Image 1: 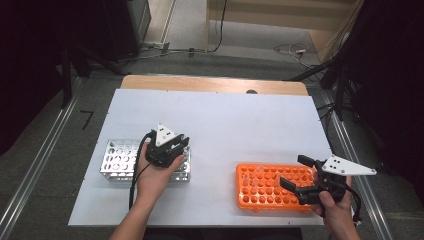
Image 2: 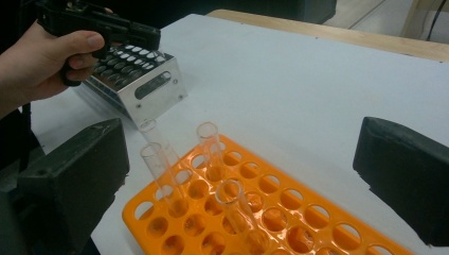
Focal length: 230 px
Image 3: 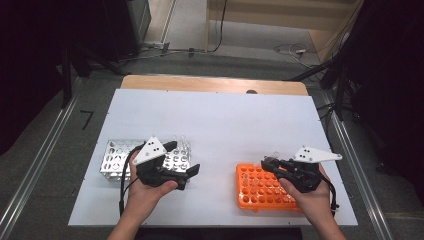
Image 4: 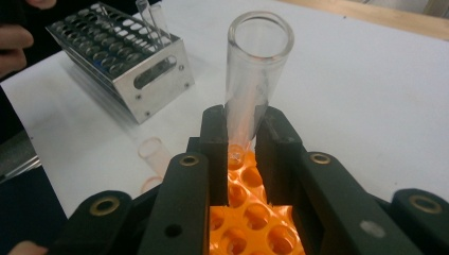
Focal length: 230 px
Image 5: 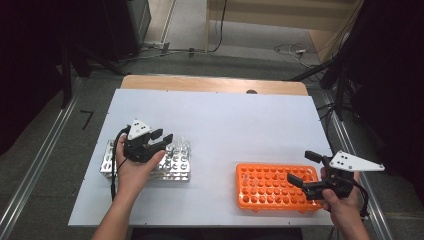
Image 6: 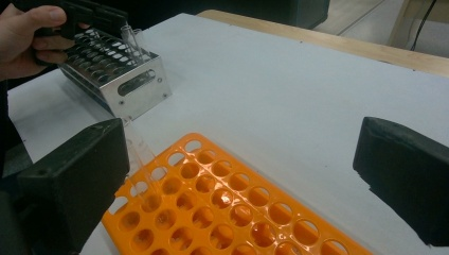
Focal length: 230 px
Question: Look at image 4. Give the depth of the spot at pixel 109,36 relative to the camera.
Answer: ~31.9 cm

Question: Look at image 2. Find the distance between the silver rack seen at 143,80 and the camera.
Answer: ~32.2 cm

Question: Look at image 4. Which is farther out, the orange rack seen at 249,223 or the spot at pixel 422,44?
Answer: the spot at pixel 422,44

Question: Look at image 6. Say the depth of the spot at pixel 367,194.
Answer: ~23.3 cm

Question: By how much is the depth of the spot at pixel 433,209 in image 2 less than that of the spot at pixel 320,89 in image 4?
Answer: 23.7 cm

